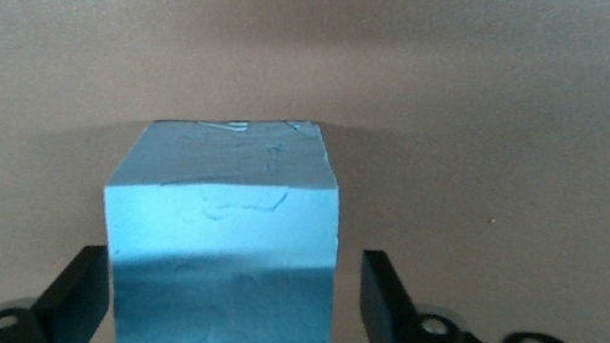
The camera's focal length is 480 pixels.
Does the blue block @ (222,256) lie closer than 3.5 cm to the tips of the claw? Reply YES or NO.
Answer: NO
